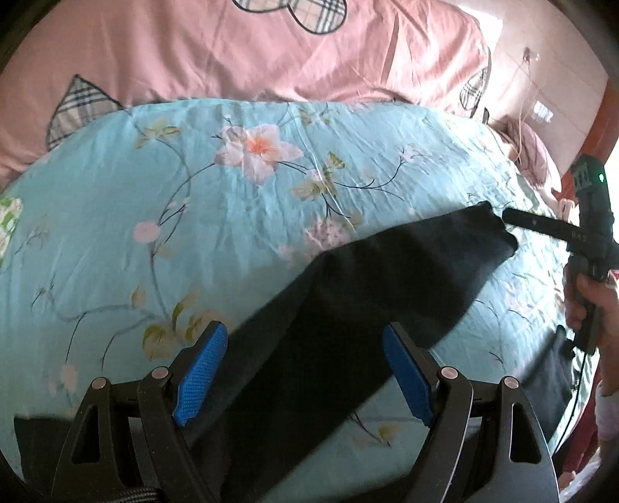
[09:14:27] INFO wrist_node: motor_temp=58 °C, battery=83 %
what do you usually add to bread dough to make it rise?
yeast
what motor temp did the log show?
the log showed a motor temp of 58 °c.
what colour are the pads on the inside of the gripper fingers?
bright blue
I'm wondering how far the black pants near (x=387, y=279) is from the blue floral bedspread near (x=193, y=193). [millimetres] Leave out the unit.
219
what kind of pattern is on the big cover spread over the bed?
flowers on thin branches with leaves
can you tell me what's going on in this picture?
a gripper with two fingers is held over a bed with some dark clothing laid out on it, and a hand holding another black device shows at the right edge.
